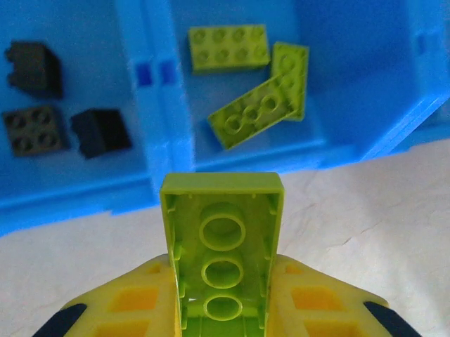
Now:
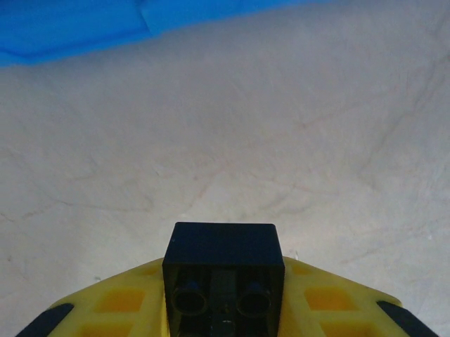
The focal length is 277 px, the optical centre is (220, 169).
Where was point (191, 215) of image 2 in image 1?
hidden
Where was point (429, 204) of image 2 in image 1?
hidden
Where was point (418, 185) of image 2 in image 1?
hidden
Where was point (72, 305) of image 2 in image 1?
on the gripper
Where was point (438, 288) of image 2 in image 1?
out of view
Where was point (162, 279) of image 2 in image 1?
on the gripper
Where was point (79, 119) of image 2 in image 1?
[50, 258]
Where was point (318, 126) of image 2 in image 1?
hidden
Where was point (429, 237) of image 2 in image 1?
hidden
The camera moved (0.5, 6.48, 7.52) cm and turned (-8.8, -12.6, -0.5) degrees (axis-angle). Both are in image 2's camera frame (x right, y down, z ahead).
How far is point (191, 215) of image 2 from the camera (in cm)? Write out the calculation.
Match in image 1: hidden, so can't triangulate
Estimated depth ≈ 18.3 cm
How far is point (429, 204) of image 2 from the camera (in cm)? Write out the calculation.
Match in image 1: hidden, so can't triangulate
Estimated depth ≈ 18.4 cm
